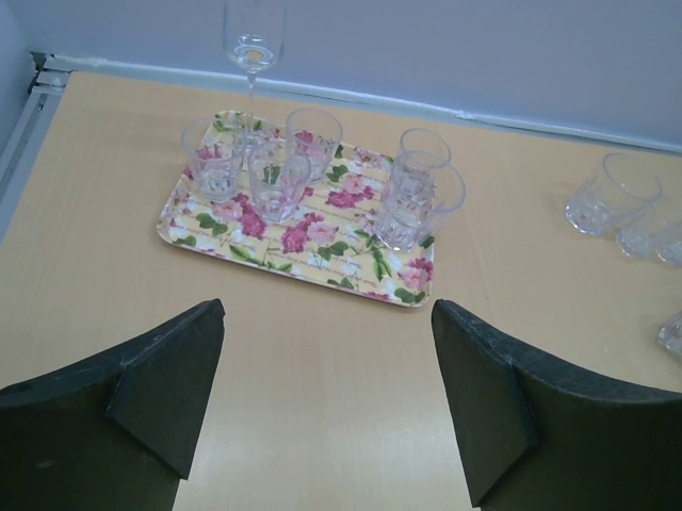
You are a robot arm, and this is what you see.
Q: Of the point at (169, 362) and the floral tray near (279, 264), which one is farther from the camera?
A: The floral tray near (279, 264).
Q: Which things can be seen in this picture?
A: There are clear drinking glasses, a stemmed glass, a patterned tray, a light wood-coloured surface, a pale wall and two dark gripper fingers.
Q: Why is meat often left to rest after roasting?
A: Resting lets the juices settle back through the meat, so less runs out when it is carved.
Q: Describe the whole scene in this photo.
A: A light wood-coloured surface holds a flower-patterned tray with several clear glasses on it, including a tall stemmed one. More clear glasses sit off to the right, and a pale wall runs along the back. Two dark gripper fingers reach in from the bottom of the view.
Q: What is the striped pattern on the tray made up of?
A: The tray isn't striped; it has a pattern of flowers and green leaves.
